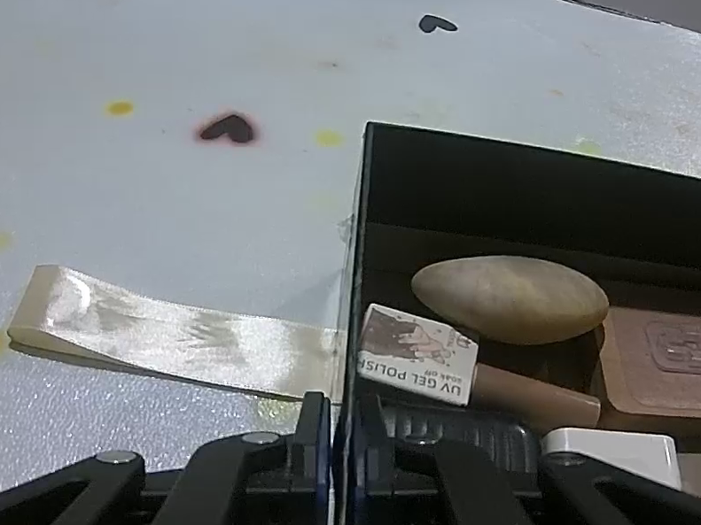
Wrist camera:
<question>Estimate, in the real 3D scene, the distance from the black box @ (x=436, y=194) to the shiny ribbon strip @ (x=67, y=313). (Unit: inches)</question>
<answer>I'd say 5.4 inches.</answer>
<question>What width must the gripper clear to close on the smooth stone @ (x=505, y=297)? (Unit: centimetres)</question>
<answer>Best guess: 2.9 centimetres.</answer>
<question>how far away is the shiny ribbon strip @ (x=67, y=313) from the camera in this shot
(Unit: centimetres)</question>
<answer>Close to 22.2 centimetres.</answer>
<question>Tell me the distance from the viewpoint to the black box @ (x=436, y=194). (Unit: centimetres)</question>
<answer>It's 23.2 centimetres away.</answer>
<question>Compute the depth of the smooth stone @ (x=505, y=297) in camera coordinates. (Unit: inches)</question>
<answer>Around 8.2 inches.</answer>
